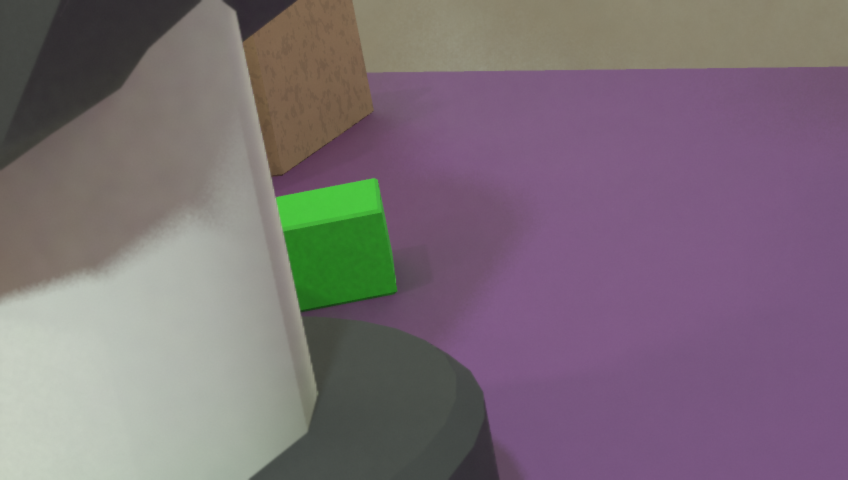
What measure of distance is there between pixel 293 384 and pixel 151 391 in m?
0.030

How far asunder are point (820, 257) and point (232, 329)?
8.27 inches

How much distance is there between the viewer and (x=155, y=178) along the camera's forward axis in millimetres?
240

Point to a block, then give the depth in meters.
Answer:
(338, 244), 0.450 meters

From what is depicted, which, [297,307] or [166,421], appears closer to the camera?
[166,421]

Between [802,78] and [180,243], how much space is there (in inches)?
16.79

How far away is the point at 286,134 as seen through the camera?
63.5cm

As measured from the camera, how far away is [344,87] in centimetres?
69.3

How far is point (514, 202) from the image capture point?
1.730 feet

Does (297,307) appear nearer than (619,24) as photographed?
Yes

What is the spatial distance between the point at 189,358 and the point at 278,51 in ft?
1.311

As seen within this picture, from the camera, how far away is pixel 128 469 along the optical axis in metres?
0.243

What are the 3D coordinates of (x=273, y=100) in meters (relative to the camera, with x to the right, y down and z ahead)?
(-0.057, -0.053, 0.627)

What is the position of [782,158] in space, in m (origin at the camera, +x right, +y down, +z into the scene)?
(0.112, -0.025, 0.518)

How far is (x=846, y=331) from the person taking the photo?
1.198 ft

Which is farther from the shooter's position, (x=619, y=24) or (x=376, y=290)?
(x=619, y=24)

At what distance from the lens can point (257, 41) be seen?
618 millimetres

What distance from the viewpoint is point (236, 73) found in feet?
0.853
